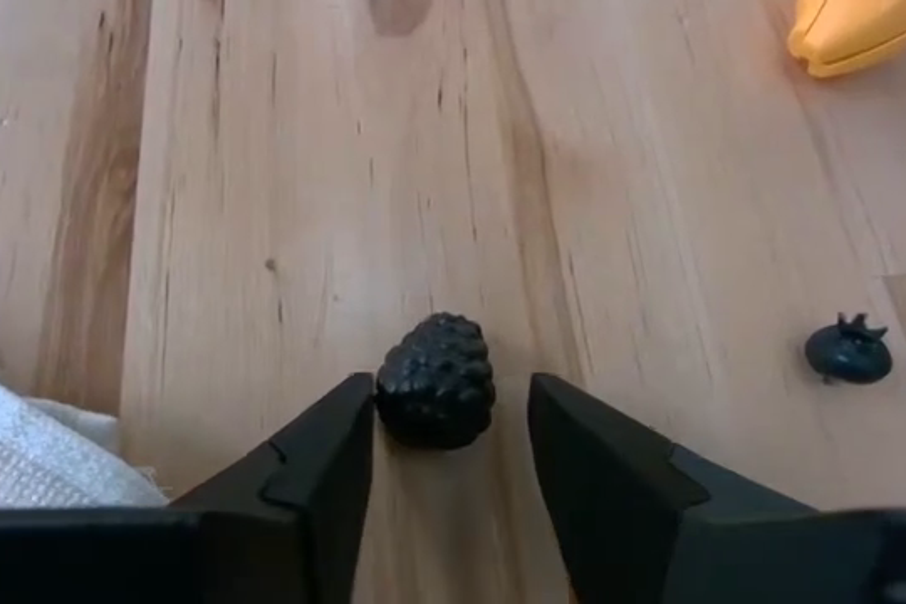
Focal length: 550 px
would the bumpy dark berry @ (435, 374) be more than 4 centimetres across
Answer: nope
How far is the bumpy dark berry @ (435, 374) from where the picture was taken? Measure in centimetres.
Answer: 10.4
